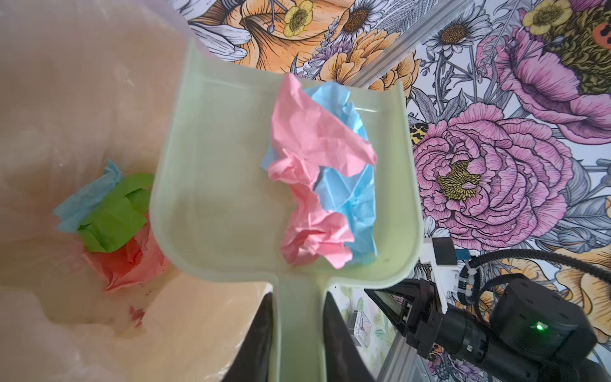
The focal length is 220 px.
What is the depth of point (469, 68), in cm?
51.6
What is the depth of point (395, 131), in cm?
12.7
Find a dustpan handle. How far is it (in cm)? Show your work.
Location: (298, 344)
Edges: (273, 329), (322, 329)
Apparent span = 322 - 273 = 49 px
Real span ≈ 1.7 cm
Distance from the camera = focal length × real span / apparent span = 220 × 1.7 / 49 = 7.6 cm
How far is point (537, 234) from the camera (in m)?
0.492
